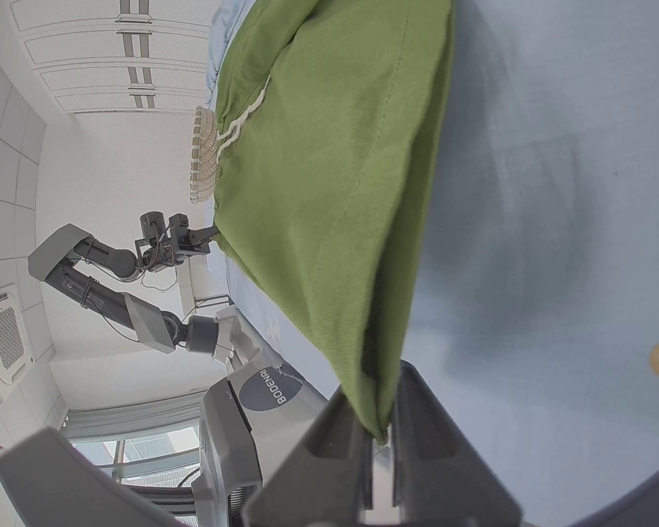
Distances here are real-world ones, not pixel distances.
Give me the direct distance from the spot at pixel (x=177, y=302) to the spot at pixel (x=199, y=285).
roughly 39.9 centimeters
In terms of depth, which comes first from the camera: the spot at pixel (x=199, y=285) or the spot at pixel (x=476, y=59)?
the spot at pixel (x=476, y=59)
I need the actual distance from the spot at pixel (x=521, y=146) to the spot at pixel (x=476, y=59), not the on-screen one.
roughly 3.8 centimeters
Any idea how far the spot at pixel (x=268, y=409) is from the spot at pixel (x=517, y=334)?
roughly 24.8 centimeters
The spot at pixel (x=517, y=334) or the spot at pixel (x=268, y=409): which one is farther away from the camera?
the spot at pixel (x=268, y=409)
please estimate depth for the spot at pixel (x=243, y=288)
roughly 43.0 centimeters
What's the depth of the spot at pixel (x=521, y=146) in this frame?
roughly 5.3 centimeters
